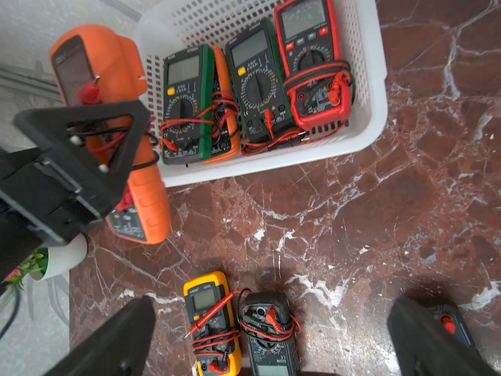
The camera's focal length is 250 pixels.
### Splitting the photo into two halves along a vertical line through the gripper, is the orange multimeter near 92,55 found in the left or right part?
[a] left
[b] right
a

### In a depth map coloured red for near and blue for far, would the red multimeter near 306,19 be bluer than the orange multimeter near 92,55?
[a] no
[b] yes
b

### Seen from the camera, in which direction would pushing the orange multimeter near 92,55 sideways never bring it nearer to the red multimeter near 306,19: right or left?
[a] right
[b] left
b

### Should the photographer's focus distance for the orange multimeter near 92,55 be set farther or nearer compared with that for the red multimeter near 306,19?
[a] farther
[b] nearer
b

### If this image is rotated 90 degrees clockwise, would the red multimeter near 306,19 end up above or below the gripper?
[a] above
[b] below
b

